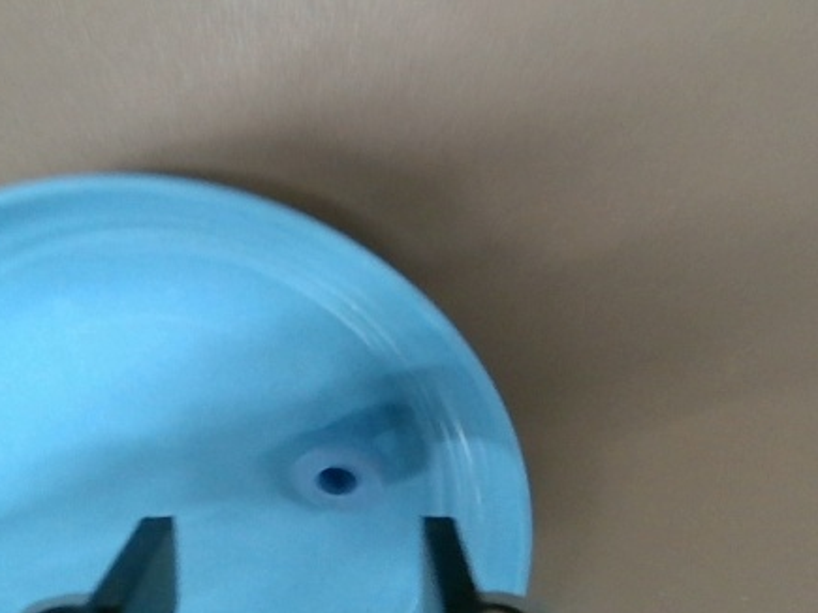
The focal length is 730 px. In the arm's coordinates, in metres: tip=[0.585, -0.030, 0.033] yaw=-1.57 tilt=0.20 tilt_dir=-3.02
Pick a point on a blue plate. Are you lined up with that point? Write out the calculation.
Blue plate: pixel (59, 361)
Going straight down, the gripper lands at: (300, 476)
Gap right in the image ≈ -0.061 m
Gap up in the image ≈ 0.033 m
Image right, in the arm's axes = (cos(yaw), sin(yaw)) = (cos(-1.57), sin(-1.57)) = (0.001, -1.000)
Image up, in the arm's axes = (-sin(yaw), cos(yaw)) = (1.000, 0.001)
Move = gap right * image right + gap up * image up = -0.061 * (0.001, -1.000) + 0.033 * (1.000, 0.001) = (0.033, 0.061) m
New position = tip + move = (0.585, -0.030) + (0.033, 0.061) = (0.618, 0.031) m
Length of the move = sqrt(0.033^2 + 0.061^2) = 0.069 m
Lined up (within 0.02 m)? 0.069 >= 0.02, so no
